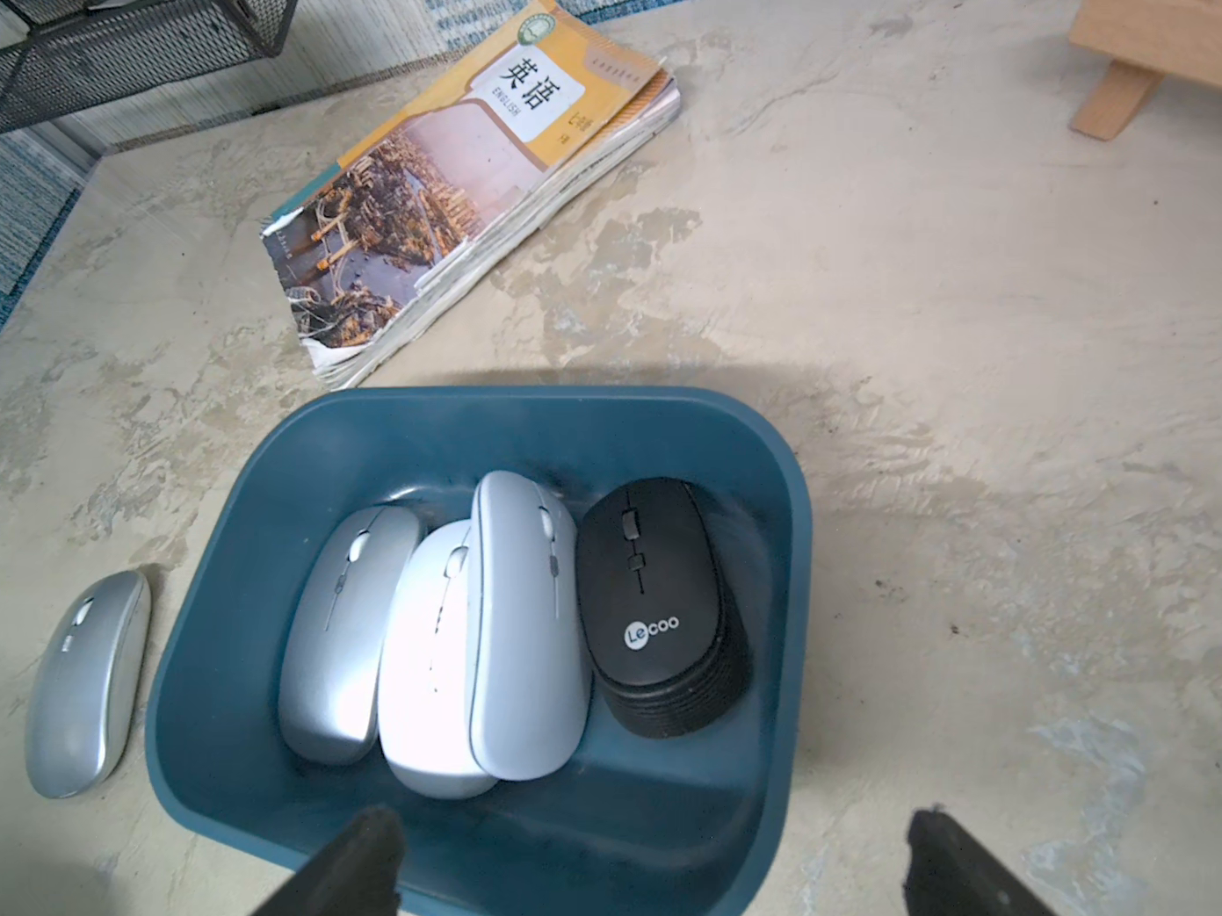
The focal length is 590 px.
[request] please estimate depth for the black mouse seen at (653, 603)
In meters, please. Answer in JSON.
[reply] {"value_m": 0.218}
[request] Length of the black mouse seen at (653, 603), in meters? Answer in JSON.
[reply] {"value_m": 0.097}
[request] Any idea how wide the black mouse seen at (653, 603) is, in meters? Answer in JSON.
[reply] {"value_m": 0.057}
